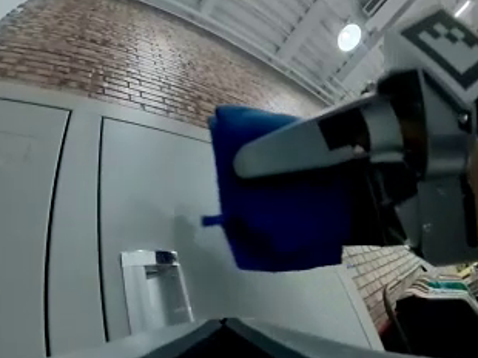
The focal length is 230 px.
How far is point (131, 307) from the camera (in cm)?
13.0
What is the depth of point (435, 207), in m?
0.10
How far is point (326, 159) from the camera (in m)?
0.12
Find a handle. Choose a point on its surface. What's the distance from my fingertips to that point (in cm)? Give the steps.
Where the fingertips would meet: pixel (240, 318), depth ≈ 11.0 cm
Handle: pixel (154, 286), depth ≈ 14.6 cm
Ahead = object depth − fingertip depth = 14.6 − 11.0 = 3.6 cm
Right of the fingertips ≈ -5.4 cm
Down from the fingertips ≈ -0.4 cm
Distance = √(ahead² + right² + down²) = √(3.6² + (-5.4)² + (-0.4)²) = 6.5 cm
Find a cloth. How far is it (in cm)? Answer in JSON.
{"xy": [286, 206], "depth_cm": 14.2}
